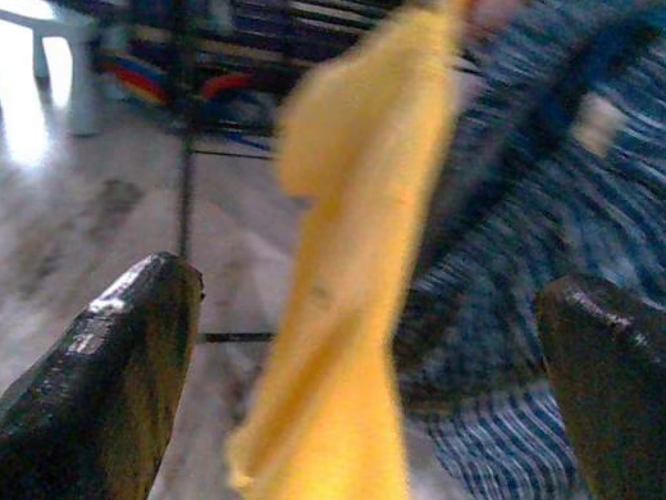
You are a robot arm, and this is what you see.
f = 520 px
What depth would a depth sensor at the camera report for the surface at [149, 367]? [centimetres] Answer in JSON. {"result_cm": 7.2}
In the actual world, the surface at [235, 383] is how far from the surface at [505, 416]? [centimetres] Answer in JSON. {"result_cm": 55.3}
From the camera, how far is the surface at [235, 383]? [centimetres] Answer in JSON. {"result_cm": 88.9}
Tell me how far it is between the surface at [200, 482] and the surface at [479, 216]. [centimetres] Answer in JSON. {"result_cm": 57.6}
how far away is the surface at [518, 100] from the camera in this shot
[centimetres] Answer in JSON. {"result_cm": 44.4}
